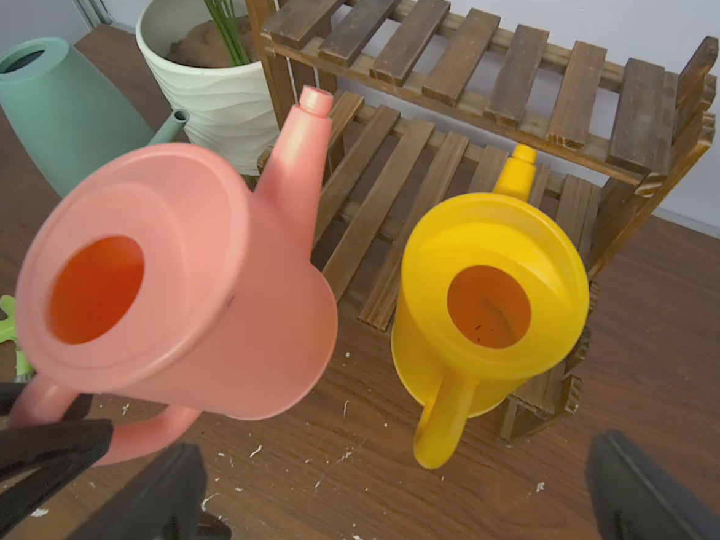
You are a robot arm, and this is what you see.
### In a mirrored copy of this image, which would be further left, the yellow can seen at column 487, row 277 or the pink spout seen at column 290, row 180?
the yellow can

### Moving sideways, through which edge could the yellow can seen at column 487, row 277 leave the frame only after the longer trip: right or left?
left

